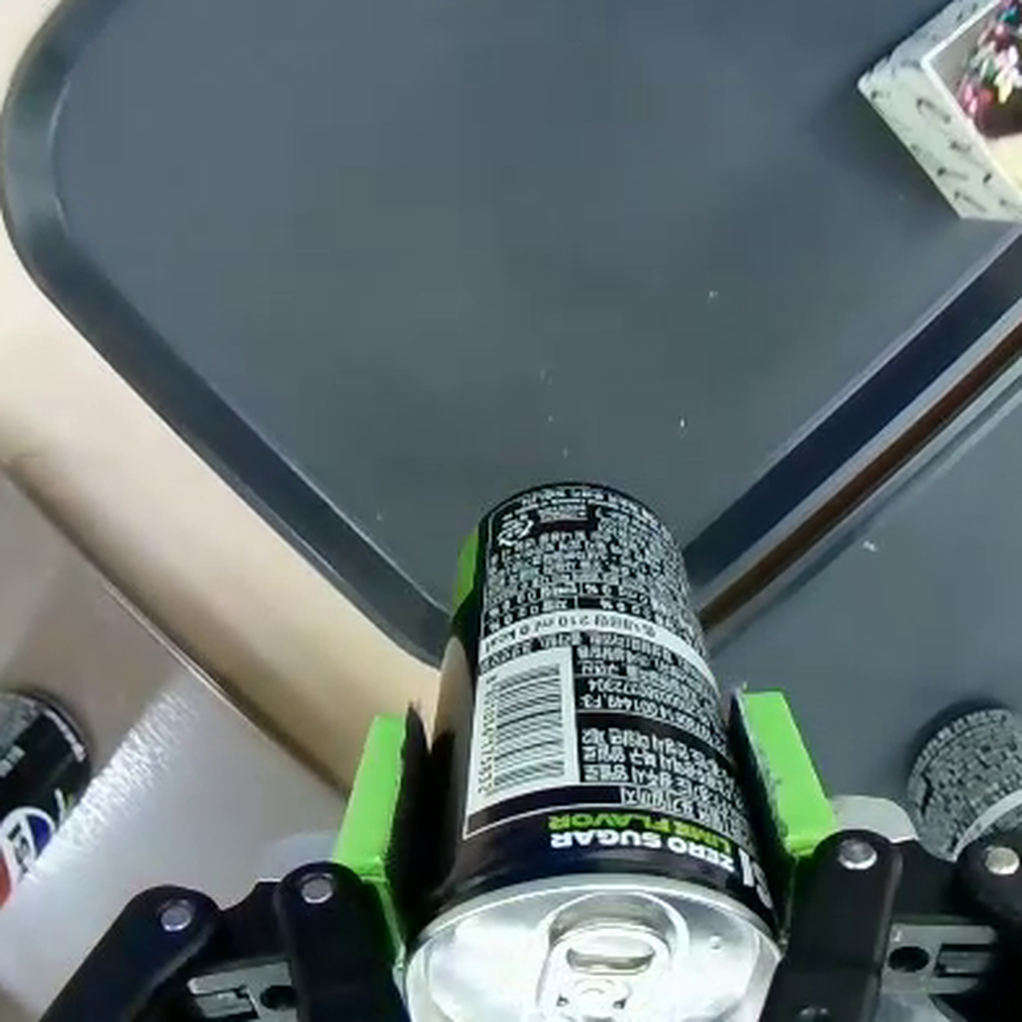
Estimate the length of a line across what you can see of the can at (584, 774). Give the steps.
Real size ≈ 4.1 cm
Edge pixels: (443, 774), (737, 774)
Apparent size = 737 − 443 = 294 px
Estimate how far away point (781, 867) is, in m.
0.108
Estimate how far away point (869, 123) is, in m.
0.249
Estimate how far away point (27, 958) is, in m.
0.350
